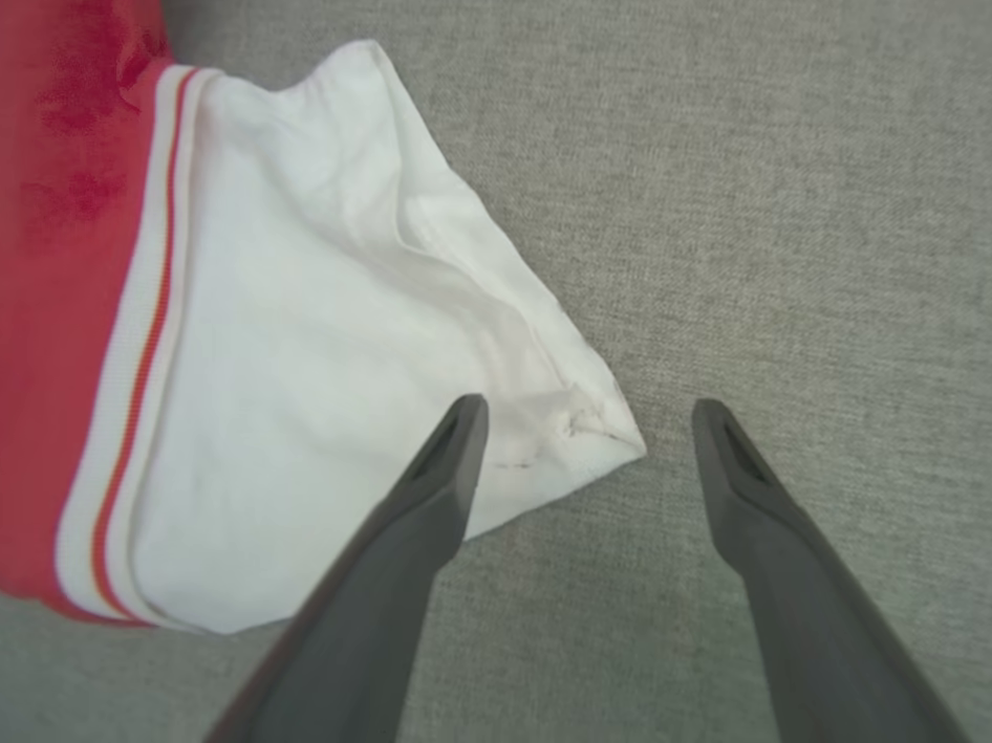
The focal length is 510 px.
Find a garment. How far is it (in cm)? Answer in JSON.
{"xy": [222, 293], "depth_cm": 12.8}
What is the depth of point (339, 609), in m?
0.061
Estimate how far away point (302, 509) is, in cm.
12.0
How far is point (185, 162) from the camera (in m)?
0.129
